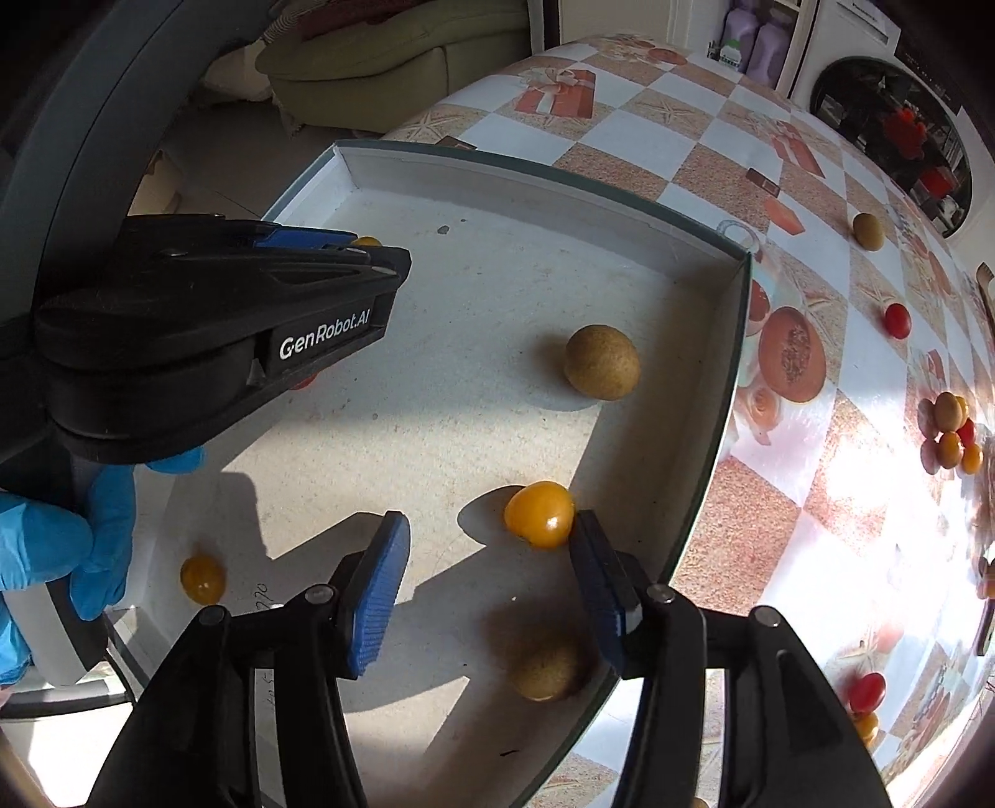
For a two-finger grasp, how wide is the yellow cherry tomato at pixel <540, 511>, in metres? 0.020 metres
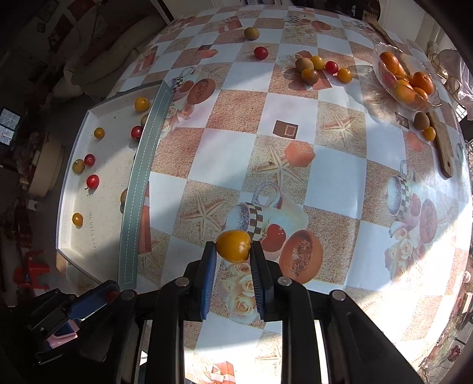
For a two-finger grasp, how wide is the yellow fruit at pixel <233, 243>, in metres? 0.021 metres
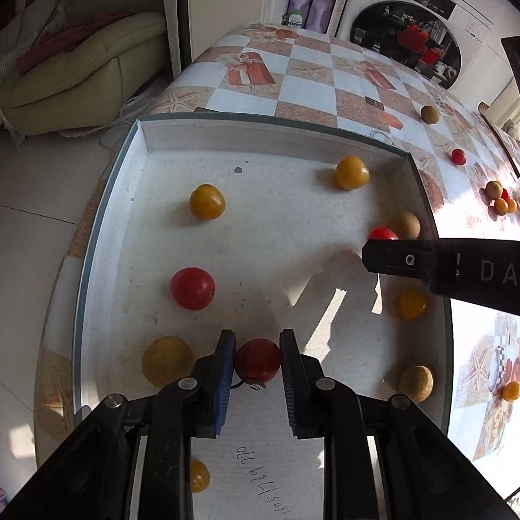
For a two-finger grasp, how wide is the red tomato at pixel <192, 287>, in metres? 0.023 metres
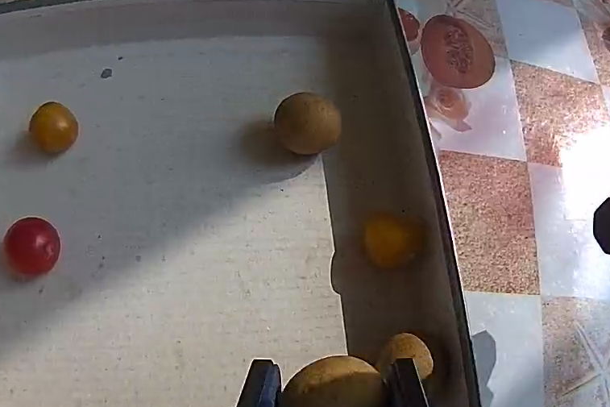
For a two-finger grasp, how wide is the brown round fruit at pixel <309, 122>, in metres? 0.027 metres
